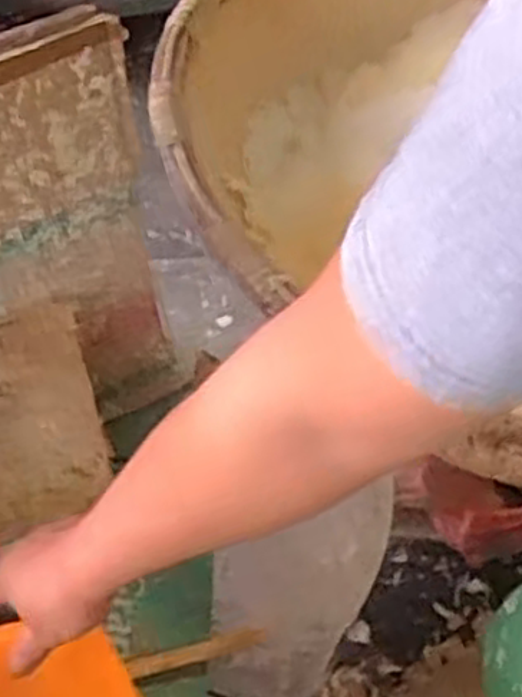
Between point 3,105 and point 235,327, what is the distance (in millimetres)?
1051

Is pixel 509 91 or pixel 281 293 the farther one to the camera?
pixel 281 293

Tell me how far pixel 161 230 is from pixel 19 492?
1.035 meters

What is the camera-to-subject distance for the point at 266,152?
3.584 feet

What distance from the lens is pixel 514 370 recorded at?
0.308 meters

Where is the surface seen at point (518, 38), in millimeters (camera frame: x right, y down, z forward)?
(64, -78, 239)

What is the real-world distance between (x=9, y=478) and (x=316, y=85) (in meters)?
0.616

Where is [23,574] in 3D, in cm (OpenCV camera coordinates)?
(-15.0, 14.2, 60.8)

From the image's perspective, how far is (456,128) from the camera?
10.82 inches

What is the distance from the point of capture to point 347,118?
1.175m

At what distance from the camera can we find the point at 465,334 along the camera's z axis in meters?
0.301

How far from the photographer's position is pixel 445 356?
31.3 cm

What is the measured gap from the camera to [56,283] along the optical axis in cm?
78.0

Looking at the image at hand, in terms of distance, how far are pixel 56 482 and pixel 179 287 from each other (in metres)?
0.974

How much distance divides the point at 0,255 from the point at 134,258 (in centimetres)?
13.1

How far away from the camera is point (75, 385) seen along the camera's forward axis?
0.837m

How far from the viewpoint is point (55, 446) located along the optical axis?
0.833 metres

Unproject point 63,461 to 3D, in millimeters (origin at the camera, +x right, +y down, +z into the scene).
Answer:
(-172, 98, 838)

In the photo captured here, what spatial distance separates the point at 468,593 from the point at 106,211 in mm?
891
